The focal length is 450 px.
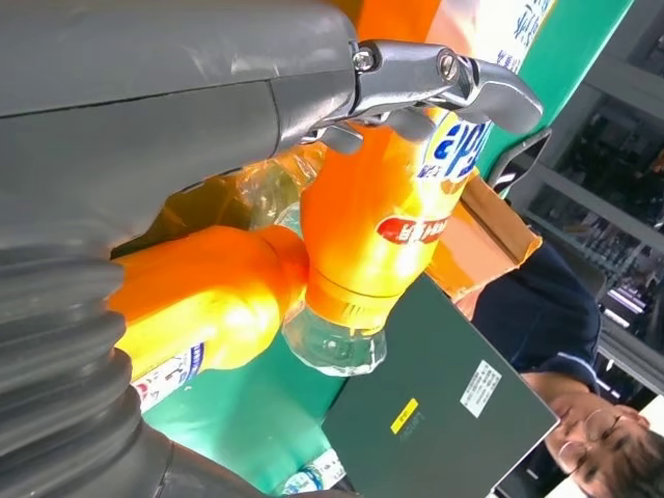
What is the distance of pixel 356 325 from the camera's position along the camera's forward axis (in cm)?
23.5

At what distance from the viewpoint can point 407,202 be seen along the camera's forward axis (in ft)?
0.602

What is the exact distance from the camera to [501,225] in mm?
360

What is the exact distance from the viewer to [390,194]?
18.0 cm

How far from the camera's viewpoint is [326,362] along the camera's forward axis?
0.243 meters

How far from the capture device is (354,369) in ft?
0.804
